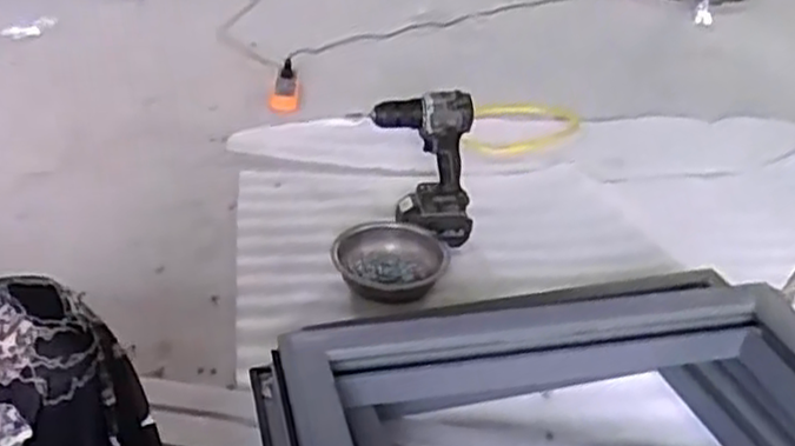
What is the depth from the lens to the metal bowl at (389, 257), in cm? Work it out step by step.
Edges: (331, 260), (450, 260)
True span across the view ~ 18.8 cm
Apparent span = 450 - 331 = 119 px
Focal length ~ 860 px
Depth = focal length * true span / apparent span = 860 * 18.8 / 119 = 135.9 cm
